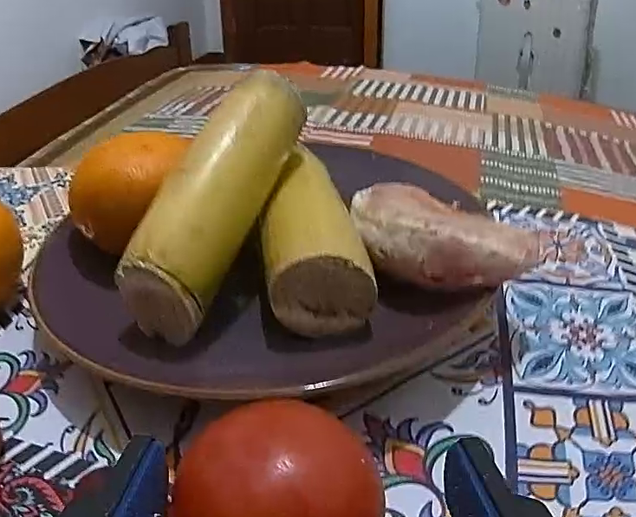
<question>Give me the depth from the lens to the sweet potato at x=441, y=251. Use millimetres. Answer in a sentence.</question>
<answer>Along the camera's viewing axis, the sweet potato at x=441, y=251 is 175 mm out.</answer>
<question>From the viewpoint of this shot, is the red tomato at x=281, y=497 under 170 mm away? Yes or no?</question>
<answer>yes</answer>
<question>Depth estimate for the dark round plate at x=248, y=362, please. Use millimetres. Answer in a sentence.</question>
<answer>Looking through the camera, the dark round plate at x=248, y=362 is about 169 mm away.</answer>
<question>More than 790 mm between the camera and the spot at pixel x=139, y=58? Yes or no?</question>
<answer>yes</answer>
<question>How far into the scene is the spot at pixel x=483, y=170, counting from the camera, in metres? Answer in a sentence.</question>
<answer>Measured from the camera, the spot at pixel x=483, y=170 is 0.785 m away.</answer>
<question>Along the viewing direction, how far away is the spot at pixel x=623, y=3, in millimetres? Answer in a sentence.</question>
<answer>The range from the camera to the spot at pixel x=623, y=3 is 1612 mm.</answer>
